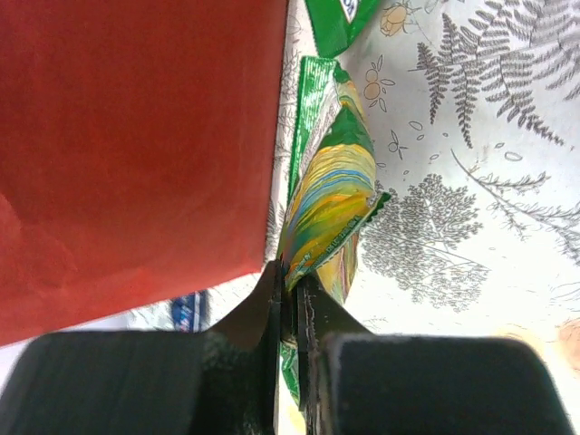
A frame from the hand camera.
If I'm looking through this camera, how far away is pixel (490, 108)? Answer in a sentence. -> The camera sees pixel (490, 108) at a depth of 19.3 cm.
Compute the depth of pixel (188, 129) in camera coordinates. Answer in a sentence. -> The camera sees pixel (188, 129) at a depth of 22.9 cm.
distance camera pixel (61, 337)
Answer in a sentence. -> From the viewpoint of this photo, pixel (61, 337) is 3.5 cm away.
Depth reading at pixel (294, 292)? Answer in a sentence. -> From the viewpoint of this photo, pixel (294, 292) is 10.8 cm away.
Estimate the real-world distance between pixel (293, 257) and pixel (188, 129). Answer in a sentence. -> Between pixel (293, 257) and pixel (188, 129), the distance is 14.3 cm.
